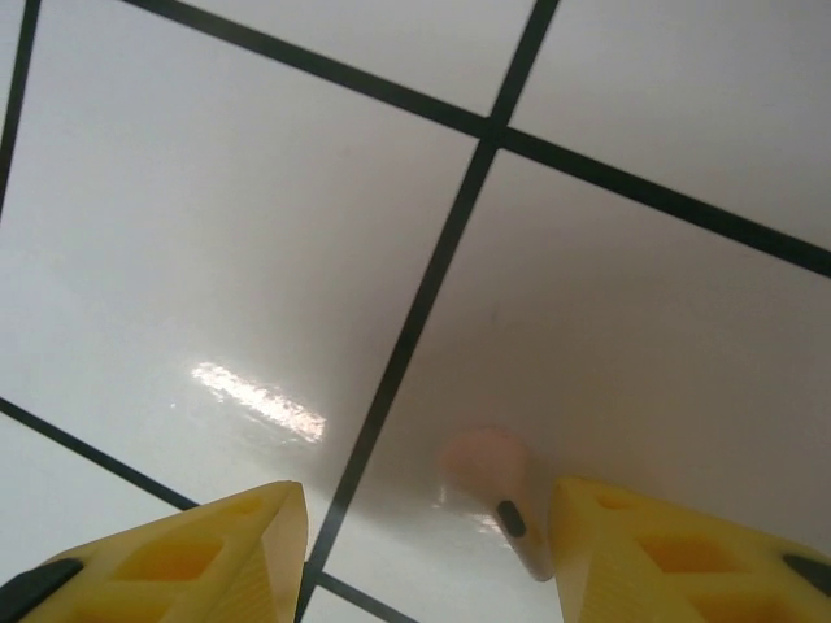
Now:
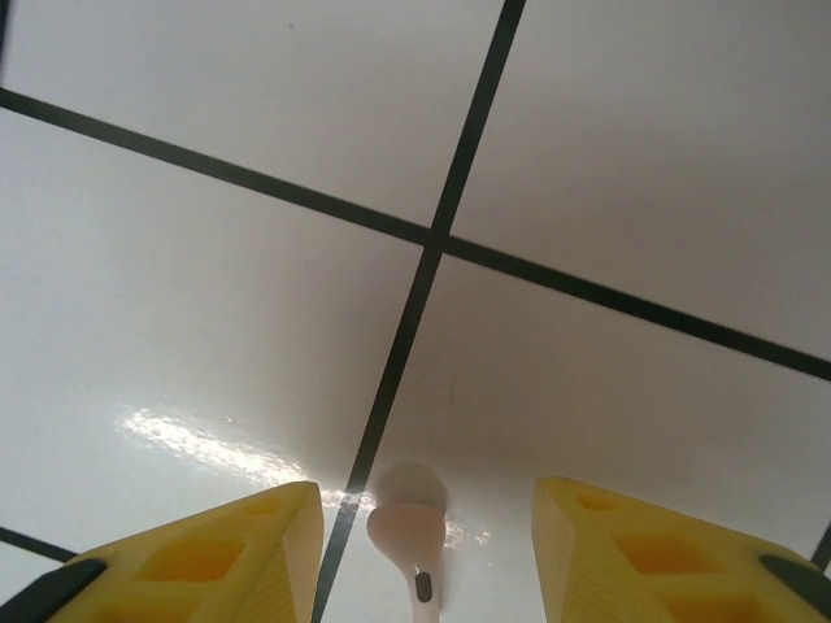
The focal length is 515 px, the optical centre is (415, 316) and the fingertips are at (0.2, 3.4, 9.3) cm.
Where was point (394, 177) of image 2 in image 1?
[451, 57]
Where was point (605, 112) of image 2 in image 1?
out of view
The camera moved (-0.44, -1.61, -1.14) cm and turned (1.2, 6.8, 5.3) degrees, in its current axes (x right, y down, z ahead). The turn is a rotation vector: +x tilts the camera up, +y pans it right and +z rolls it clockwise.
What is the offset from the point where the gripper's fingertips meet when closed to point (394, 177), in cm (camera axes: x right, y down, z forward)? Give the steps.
Match in image 1: (451, 57)
Lens distortion: small
Without the rotation = (451, 57) rotated by (-1.2, -6.8, -5.3) degrees = (366, 71)
Shift in y = 71 − 177 = -106 px
Pixels from centre = 71 − 316 = -245 px
Depth = (focal length × move down − pixels from centre × move ahead) / shift = (515 × (-1.61) − (-245) × (-1.14)) / (-106) = (-829.15 − 279.3) / (-106) = -1108.45 / (-106) = 10.5 cm
Right of the camera = (x − centre x) × depth / focal length = (394 − 415) × 10.5 / 515 = -0.4 cm
Down from the camera = (y − centre y) × depth / focal length = (177 − 316) × 10.5 / 515 = -2.8 cm
From the fingertips = (right, down, depth) − fingertips = (-0.4, -2.8, 10.5) − (0.2, 3.4, 9.3) = (-0.6, -6.2, 1.2) cm
Between the fingers? no
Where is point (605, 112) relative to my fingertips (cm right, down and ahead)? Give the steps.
Match in image 1: out of view, so can't triangulate
Estimated depth ≈ 9.8 cm
Right of the camera = (x − centre x) × depth / focal length = (605 − 415) × 9.8 / 515 = 3.6 cm
Down from the camera = (y − centre y) × depth / focal length = (112 − 316) × 9.8 / 515 = -3.9 cm
From the fingertips = (right, down, depth) − fingertips = (3.6, -3.9, 9.8) − (0.2, 3.4, 9.3) = (3.4, -7.3, 0.5) cm
Between the fingers? no
